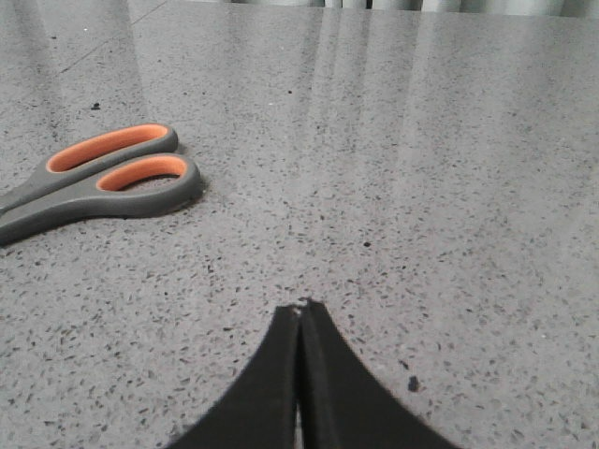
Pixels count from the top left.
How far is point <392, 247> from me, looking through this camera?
20.4 centimeters
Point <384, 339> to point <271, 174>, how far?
11.8 centimeters
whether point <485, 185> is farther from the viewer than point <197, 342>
yes
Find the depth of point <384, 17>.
51.3 centimeters
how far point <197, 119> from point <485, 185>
18.3 centimeters
